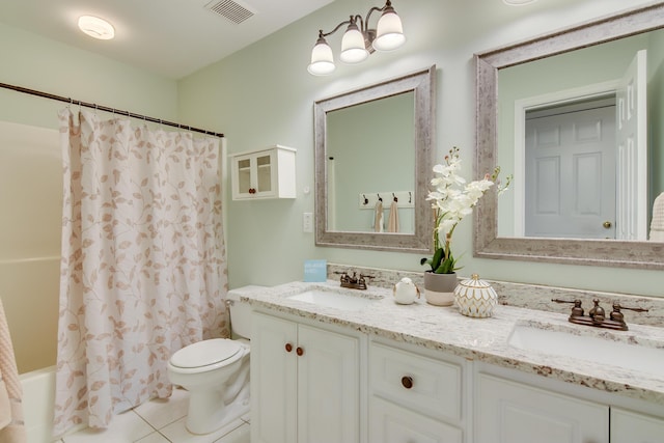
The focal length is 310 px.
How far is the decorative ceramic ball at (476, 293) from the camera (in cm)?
115.7
